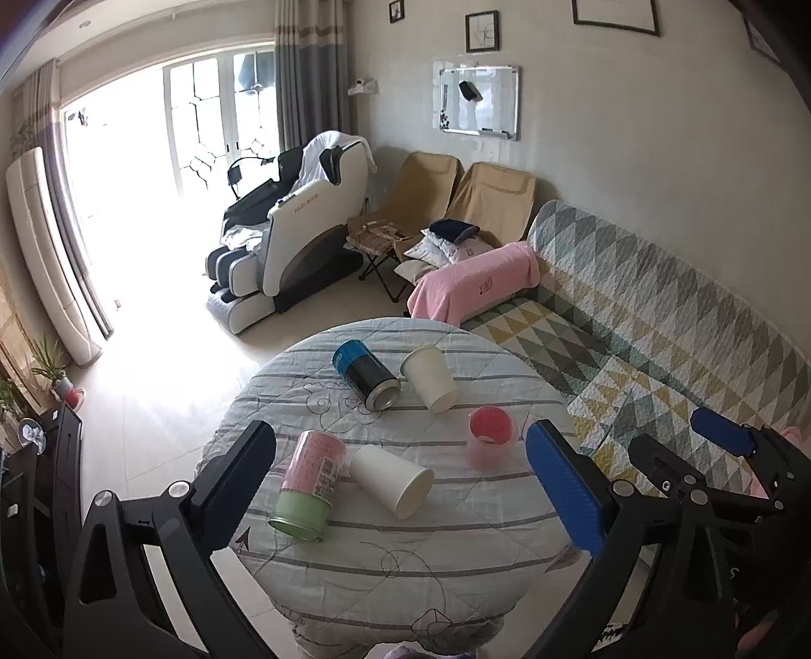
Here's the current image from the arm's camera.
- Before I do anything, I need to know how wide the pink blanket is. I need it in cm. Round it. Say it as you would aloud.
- twenty-two centimetres
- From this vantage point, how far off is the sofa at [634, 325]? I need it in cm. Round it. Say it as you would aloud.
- one hundred centimetres
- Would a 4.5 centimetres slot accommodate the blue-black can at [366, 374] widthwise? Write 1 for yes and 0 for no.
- 0
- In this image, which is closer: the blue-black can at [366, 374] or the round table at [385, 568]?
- the round table
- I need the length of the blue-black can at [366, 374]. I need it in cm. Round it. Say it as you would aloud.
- thirteen centimetres
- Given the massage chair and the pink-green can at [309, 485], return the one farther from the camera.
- the massage chair
